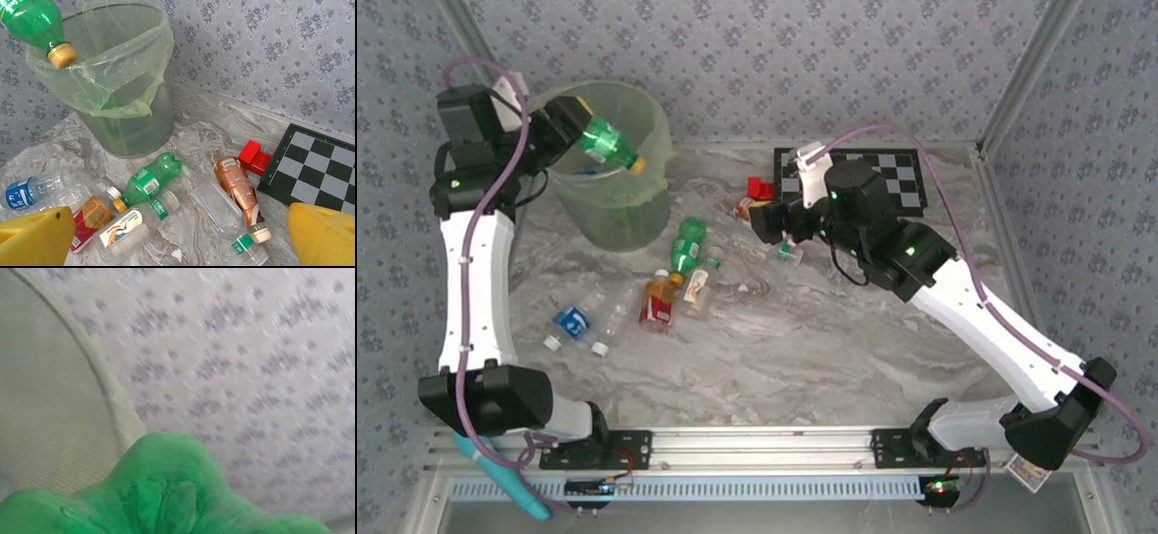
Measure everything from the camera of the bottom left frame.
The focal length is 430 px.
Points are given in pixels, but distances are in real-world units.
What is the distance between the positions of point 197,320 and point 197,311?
0.043 feet

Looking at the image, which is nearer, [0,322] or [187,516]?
[187,516]

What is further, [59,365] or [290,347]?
[290,347]

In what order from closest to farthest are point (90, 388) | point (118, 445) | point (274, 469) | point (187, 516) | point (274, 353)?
point (187, 516), point (118, 445), point (90, 388), point (274, 353), point (274, 469)

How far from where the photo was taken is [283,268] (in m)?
0.460

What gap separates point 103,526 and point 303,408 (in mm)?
618

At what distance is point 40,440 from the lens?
326mm

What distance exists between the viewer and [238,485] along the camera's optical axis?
844 mm

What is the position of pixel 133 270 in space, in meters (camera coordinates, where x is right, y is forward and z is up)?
(-0.046, 0.449, 0.135)

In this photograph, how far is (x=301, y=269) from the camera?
46.3 cm

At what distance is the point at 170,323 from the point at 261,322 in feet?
0.352

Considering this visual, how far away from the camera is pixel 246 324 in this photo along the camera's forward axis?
0.518 metres

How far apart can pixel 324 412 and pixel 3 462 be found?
1.616 ft

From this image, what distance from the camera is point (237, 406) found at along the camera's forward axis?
2.111 feet

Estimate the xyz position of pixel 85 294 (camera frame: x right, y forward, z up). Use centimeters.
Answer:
(-10.2, 46.7, 11.6)

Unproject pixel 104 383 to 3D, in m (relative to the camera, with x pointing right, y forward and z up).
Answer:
(-0.052, 0.301, 0.012)

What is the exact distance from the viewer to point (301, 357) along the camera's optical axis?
1.858 ft

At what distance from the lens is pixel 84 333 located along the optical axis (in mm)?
306

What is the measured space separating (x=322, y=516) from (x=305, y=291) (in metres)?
0.659

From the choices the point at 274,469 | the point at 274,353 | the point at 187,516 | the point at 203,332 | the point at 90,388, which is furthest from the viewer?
the point at 274,469

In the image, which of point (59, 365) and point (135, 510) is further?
point (59, 365)

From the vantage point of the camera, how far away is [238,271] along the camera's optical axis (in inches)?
18.10

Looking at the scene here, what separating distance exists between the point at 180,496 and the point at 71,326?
0.818 ft
